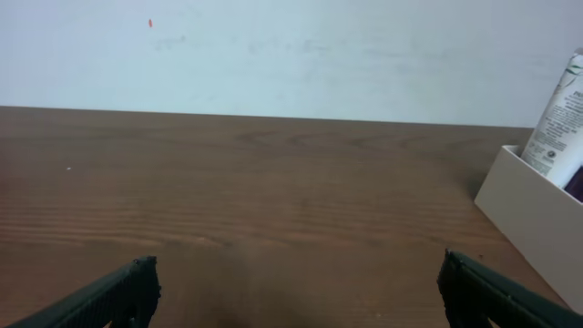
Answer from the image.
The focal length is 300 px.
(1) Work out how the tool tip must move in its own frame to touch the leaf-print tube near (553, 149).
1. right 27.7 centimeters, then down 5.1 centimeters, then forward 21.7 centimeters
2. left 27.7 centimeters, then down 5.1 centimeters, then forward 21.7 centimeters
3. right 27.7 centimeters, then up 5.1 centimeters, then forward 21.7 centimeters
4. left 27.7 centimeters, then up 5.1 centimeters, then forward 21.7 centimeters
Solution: 1.
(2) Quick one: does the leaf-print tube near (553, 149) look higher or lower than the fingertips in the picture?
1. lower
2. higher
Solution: 2.
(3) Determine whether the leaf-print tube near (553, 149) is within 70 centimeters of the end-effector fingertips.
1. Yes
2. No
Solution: 1.
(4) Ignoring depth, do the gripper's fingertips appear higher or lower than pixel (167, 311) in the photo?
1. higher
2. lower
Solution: 1.
